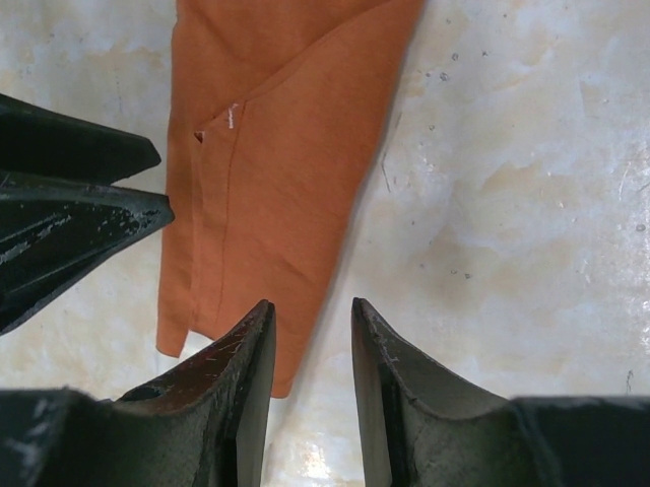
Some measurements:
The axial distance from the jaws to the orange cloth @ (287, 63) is 3.6 in.
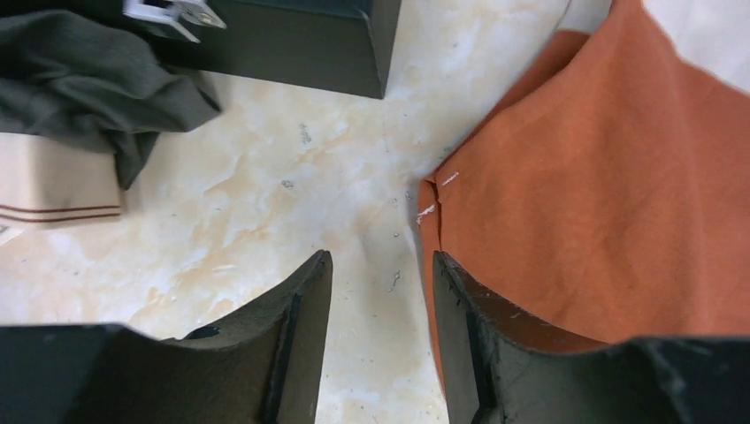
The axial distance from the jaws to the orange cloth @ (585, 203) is 1.3 in.
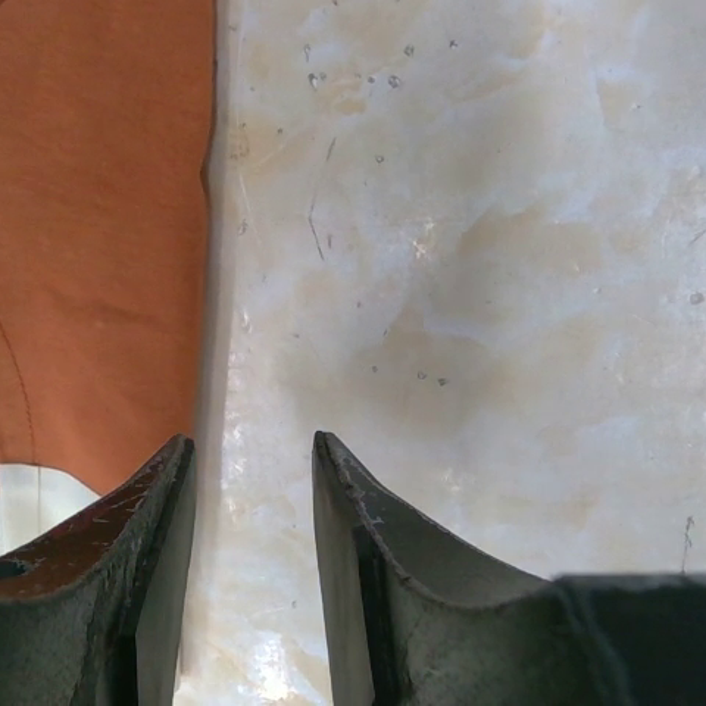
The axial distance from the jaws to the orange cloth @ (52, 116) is 3.0 in.
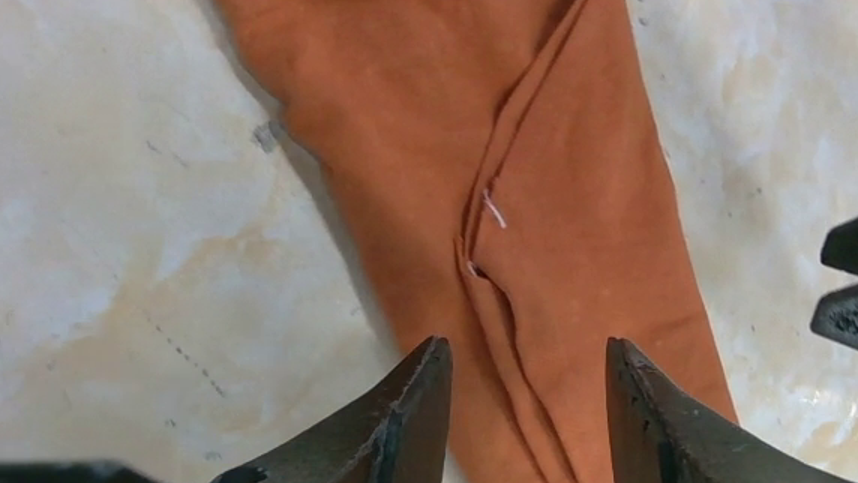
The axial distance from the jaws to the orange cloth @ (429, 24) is 2.8 in.
